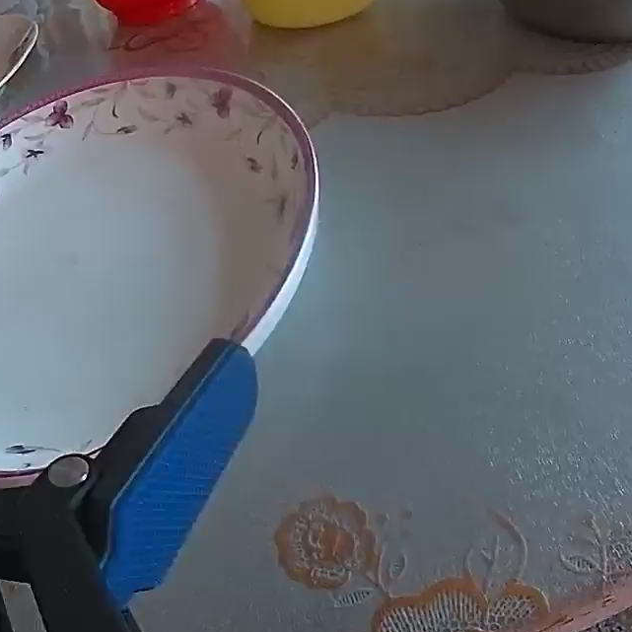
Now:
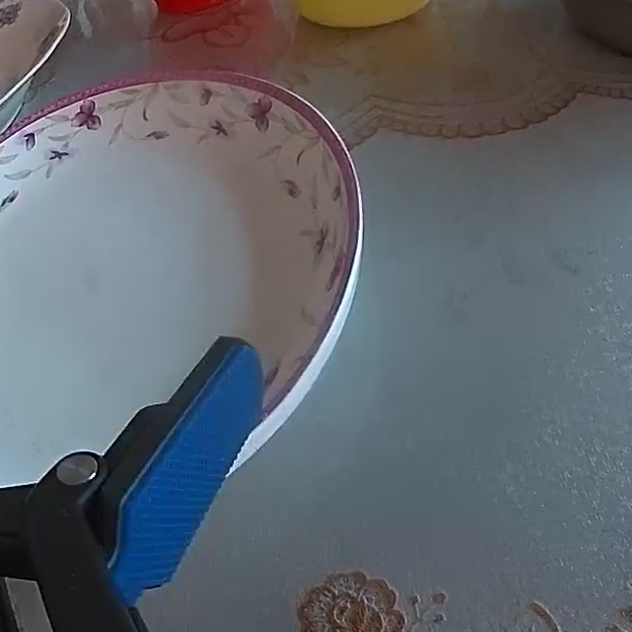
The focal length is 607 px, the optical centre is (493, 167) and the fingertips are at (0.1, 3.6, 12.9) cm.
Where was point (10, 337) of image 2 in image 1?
out of view
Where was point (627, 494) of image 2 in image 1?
[577, 410]
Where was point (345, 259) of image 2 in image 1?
[303, 217]
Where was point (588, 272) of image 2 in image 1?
[532, 224]
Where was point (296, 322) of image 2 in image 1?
[261, 275]
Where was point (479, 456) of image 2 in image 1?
[437, 384]
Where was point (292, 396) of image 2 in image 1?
[256, 334]
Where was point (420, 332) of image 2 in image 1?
[377, 280]
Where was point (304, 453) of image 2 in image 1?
[272, 390]
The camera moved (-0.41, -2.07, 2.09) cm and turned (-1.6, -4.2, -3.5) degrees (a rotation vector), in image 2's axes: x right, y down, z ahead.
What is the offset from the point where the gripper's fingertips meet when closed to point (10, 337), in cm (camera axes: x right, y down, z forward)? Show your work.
Same point in image 1: out of view, so can't triangulate
Depth by eye ≈ 16.1 cm
Right of the camera ≈ -17.5 cm
Down from the camera ≈ 6.2 cm
Offset = (right, down, depth) - fingertips = (-17.5, 6.2, 16.1) - (0.1, 3.6, 12.9) = (-17.6, 2.6, 3.2) cm
Between the fingers? no
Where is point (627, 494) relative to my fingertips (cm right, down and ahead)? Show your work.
Same point in image 1: (577, 410)
Lens distortion: too large to triangulate
Depth by eye ≈ 14.5 cm
Right of the camera ≈ 3.6 cm
Down from the camera ≈ 8.9 cm
Offset = (right, down, depth) - fingertips = (3.6, 8.9, 14.5) - (0.1, 3.6, 12.9) = (3.5, 5.3, 1.6) cm
Between the fingers? no
